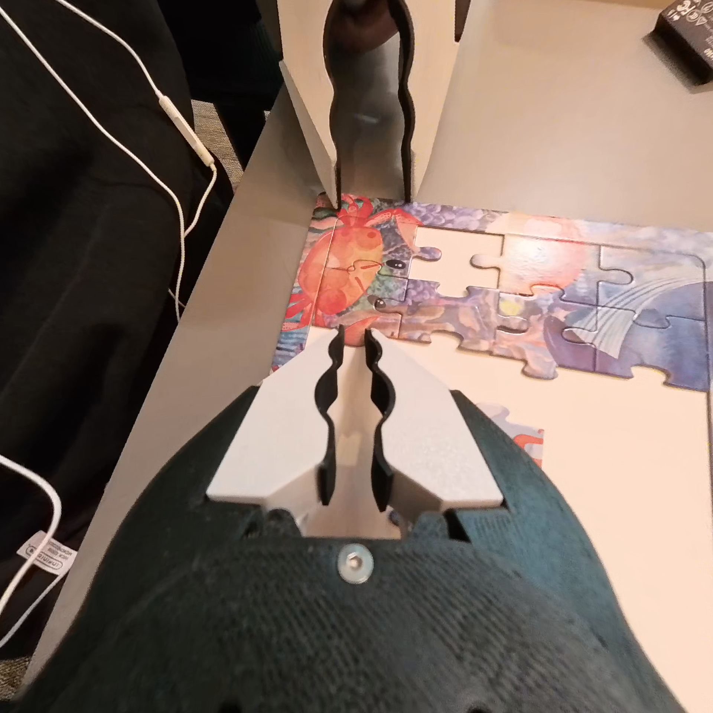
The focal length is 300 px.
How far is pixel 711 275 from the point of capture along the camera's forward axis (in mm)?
148

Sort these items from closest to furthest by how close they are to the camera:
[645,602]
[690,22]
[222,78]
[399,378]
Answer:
[399,378], [645,602], [690,22], [222,78]

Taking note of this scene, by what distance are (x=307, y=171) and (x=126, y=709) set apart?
0.217m

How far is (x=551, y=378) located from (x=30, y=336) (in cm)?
23.7

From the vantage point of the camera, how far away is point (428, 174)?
0.580 feet

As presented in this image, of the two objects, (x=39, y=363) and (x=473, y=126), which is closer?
(x=39, y=363)

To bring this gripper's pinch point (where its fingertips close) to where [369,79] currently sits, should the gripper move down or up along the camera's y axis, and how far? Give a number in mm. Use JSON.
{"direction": "up", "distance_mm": 169}

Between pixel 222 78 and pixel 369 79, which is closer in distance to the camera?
pixel 369 79

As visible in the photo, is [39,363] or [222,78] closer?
[39,363]

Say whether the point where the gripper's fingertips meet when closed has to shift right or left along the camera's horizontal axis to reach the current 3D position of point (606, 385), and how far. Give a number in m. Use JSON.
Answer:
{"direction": "right", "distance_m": 0.117}

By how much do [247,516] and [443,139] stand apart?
0.217m

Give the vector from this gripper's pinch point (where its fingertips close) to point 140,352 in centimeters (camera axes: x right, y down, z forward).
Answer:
(-11.5, 1.2, 0.6)

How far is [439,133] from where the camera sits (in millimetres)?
183

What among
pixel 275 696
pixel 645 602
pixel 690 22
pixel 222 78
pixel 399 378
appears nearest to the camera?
pixel 275 696

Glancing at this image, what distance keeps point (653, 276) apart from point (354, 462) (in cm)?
17.6

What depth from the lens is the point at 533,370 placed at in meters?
0.145

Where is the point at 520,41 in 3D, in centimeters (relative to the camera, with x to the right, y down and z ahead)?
(10.6, -20.4, 19.3)

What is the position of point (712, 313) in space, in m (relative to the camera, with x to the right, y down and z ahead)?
(0.171, -0.020, 0.143)

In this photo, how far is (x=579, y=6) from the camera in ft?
0.641

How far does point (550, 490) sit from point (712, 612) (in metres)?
0.130

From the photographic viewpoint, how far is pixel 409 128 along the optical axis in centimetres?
14.9

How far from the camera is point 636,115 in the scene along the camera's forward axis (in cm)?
17.3

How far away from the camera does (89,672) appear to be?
3.9 cm

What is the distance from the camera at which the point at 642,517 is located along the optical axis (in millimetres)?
126

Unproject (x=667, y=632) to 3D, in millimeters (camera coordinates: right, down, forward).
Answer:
(121, 108, 117)

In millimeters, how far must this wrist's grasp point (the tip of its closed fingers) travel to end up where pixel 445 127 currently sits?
140

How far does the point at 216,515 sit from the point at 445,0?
0.203m
